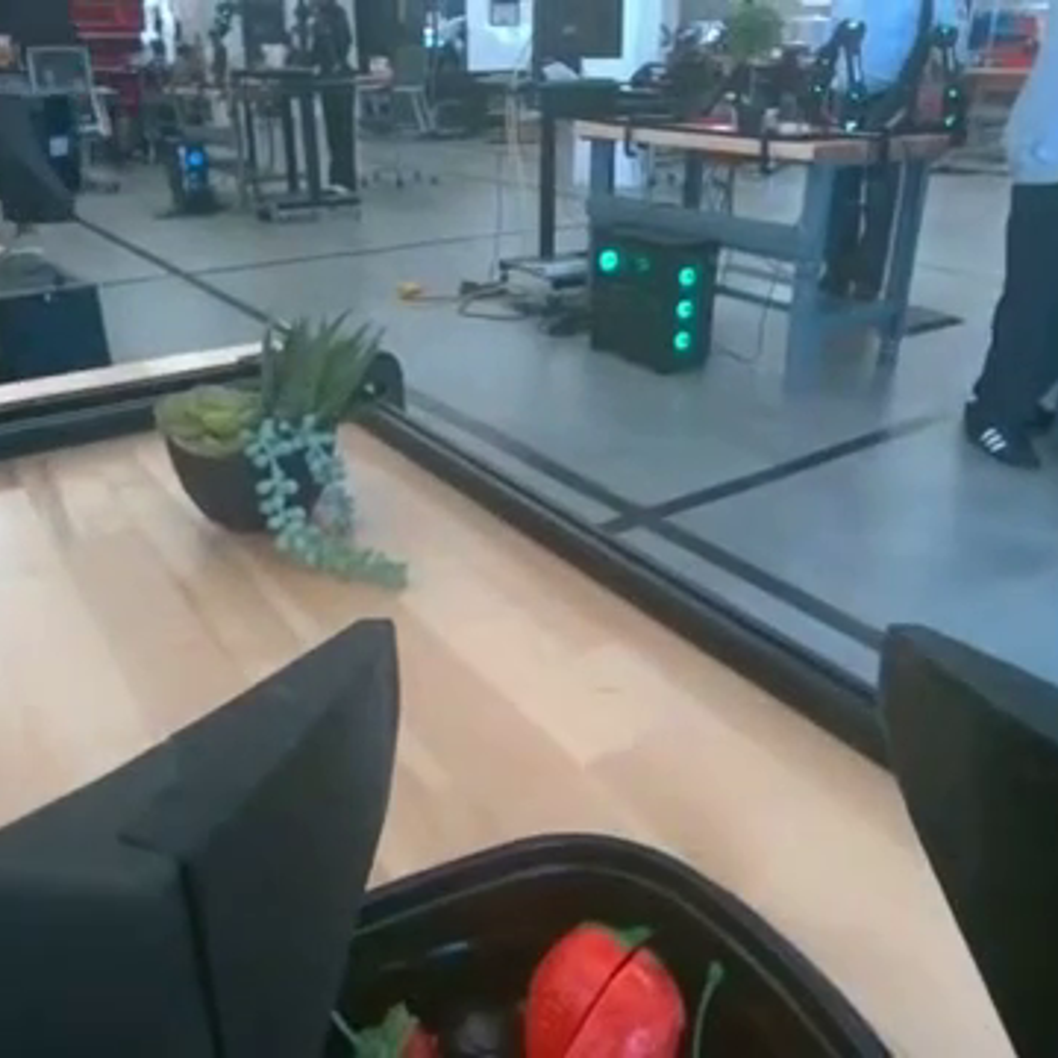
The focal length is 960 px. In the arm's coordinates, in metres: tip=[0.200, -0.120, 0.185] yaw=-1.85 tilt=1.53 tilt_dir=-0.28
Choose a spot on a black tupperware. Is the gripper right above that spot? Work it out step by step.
Black tupperware: at (456, 930)
Spot straight below the gripper: below the image
Offset right in the image ≈ -0.033 m
Offset up in the image ≈ 0.113 m
Image right, in the arm's axes = (cos(yaw), sin(yaw)) = (cos(-1.85), sin(-1.85)) = (-0.276, -0.961)
Image up, in the arm's axes = (-sin(yaw), cos(yaw)) = (0.961, -0.276)
Move = offset right · image right + offset up · image up = -0.033 · (-0.276, -0.961) + 0.113 · (0.961, -0.276) = (0.118, 0.001) m
New position = tip + move = (0.200, -0.120) + (0.118, 0.001) = (0.318, -0.119) m
Length of the move = √(0.118² + 0.001²) = 0.118 m
Lined up (within 0.02 m)? 0.118 ≥ 0.02, so no
